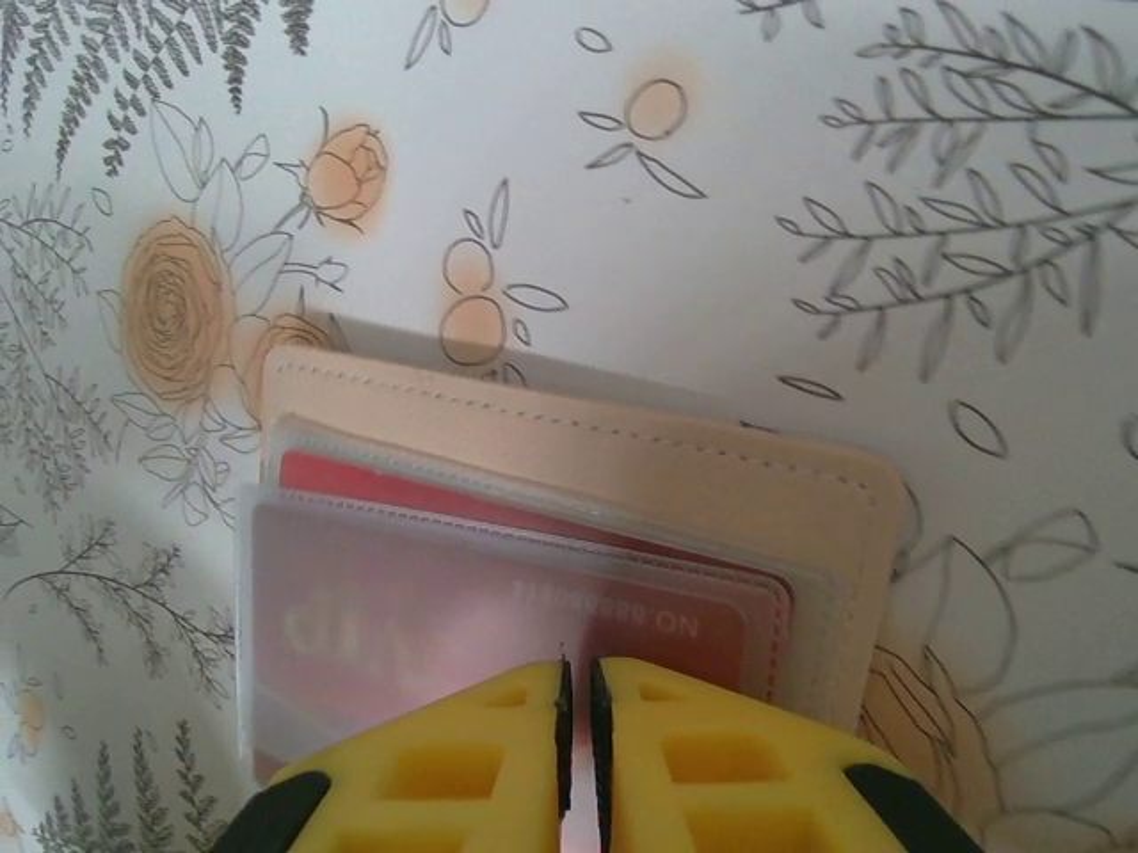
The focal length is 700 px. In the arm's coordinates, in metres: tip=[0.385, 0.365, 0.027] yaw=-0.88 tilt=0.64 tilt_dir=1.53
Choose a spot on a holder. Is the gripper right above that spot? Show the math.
Holder: at (587, 445)
Where the gripper would land: (616, 665)
Offset right in the image ≈ -0.001 m
Offset up in the image ≈ 0.033 m
Image right, in the arm's axes = (cos(yaw), sin(yaw)) = (cos(-0.88), sin(-0.88)) = (0.637, -0.771)
Image up, in the arm's axes = (-sin(yaw), cos(yaw)) = (0.771, 0.637)
Move = offset right × image right + offset up × image up = -0.001 × (0.637, -0.771) + 0.033 × (0.771, 0.637) = (0.025, 0.022) m
Target = tip + move = (0.385, 0.365) + (0.025, 0.022) = (0.410, 0.387) m
Length of the move = √(0.025² + 0.022²) = 0.033 m
Lined up (within 0.02 m)? 0.033 ≥ 0.02, so no
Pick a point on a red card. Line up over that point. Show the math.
Red card: at (534, 613)
Where the gripper would land: (616, 665)
Offset right in the image ≈ -0.009 m
Offset up in the image ≈ 0.009 m
Image right, in the arm's axes = (cos(yaw), sin(yaw)) = (cos(-0.88), sin(-0.88)) = (0.637, -0.771)
Image up, in the arm's axes = (-sin(yaw), cos(yaw)) = (0.771, 0.637)
Move = offset right × image right + offset up × image up = -0.009 × (0.637, -0.771) + 0.009 × (0.771, 0.637) = (0.001, 0.013) m
Target = tip + move = (0.385, 0.365) + (0.001, 0.013) = (0.386, 0.378) m
Length of the move = √(0.001² + 0.013²) = 0.013 m
Lined up before moving (within 0.02 m)? 0.013 < 0.02, so yes
